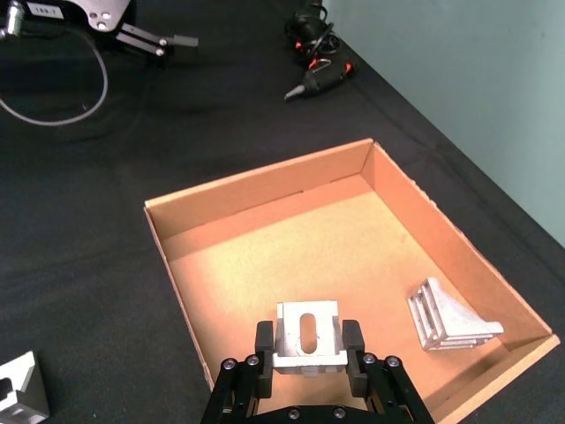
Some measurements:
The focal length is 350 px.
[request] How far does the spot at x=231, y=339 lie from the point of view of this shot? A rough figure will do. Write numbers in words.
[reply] Nine inches.
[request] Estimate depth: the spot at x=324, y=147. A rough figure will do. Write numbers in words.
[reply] Fourteen inches.
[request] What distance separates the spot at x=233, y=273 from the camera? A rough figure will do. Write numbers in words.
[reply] Ten inches.
